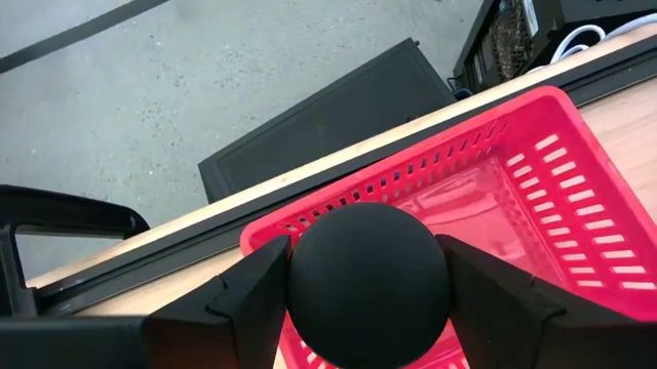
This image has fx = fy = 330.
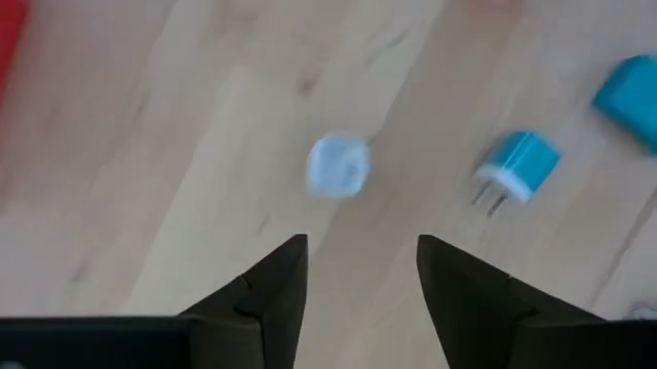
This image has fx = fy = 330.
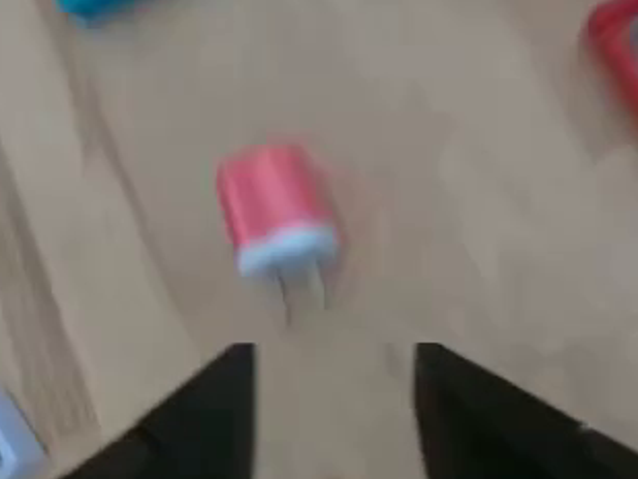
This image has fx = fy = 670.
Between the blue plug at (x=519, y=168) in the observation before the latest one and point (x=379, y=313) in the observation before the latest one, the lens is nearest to the blue plug at (x=519, y=168) in the observation before the latest one.
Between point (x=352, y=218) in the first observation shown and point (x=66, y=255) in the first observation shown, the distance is one hundred twenty-six centimetres.
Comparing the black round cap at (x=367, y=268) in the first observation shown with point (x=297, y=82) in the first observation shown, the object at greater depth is point (x=297, y=82) in the first observation shown.
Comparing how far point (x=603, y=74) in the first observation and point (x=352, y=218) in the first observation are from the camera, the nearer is point (x=352, y=218) in the first observation.
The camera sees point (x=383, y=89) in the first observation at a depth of fifty-eight centimetres.
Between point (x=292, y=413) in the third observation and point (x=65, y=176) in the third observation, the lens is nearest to point (x=292, y=413) in the third observation.
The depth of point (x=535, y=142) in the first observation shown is sixteen centimetres.
